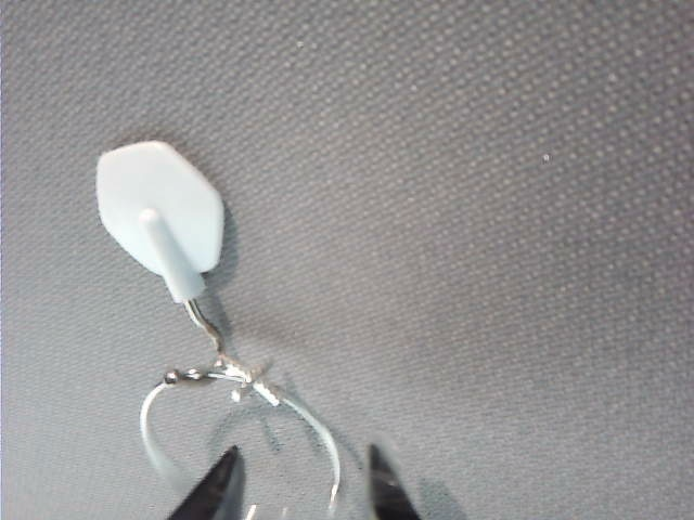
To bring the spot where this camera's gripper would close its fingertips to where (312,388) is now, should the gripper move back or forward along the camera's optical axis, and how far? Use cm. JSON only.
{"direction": "forward", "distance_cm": 2.7}

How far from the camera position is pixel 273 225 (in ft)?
0.335

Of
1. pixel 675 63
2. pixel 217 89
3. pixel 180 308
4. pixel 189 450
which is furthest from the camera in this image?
pixel 189 450

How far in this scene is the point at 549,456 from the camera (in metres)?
0.110

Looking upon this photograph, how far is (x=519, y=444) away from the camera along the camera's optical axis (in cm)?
11.1

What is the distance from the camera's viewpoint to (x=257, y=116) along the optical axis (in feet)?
0.299

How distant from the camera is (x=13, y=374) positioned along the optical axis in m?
0.164

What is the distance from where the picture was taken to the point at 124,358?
5.54 inches

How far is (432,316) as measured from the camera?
0.333 feet

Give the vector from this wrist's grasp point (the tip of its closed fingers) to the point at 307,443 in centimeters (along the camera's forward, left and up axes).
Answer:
(3.9, 0.4, -1.3)

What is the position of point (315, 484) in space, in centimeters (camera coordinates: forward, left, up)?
(14.3, 1.1, -6.5)

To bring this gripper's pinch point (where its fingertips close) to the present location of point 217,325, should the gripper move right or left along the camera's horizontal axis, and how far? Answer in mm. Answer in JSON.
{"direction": "left", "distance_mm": 25}

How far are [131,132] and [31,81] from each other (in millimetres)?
24

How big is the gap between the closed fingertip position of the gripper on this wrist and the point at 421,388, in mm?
30

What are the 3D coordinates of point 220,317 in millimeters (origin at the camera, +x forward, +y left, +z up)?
(120, 32, -15)

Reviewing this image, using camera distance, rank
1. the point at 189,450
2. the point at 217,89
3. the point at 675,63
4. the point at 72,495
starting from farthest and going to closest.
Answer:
the point at 72,495, the point at 189,450, the point at 217,89, the point at 675,63

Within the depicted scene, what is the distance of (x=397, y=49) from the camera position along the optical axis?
0.078 m

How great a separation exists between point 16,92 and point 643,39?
0.117 m

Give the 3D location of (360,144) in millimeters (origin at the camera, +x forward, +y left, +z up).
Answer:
(88, -1, 20)

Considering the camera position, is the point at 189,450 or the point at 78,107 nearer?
the point at 78,107

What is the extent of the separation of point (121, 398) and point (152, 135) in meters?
0.090

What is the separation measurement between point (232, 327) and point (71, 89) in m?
0.062

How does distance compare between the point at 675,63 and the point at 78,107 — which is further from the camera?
the point at 78,107

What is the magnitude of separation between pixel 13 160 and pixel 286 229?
0.069m

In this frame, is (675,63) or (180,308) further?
(180,308)

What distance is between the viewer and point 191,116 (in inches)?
3.75

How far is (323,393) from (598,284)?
2.69 inches
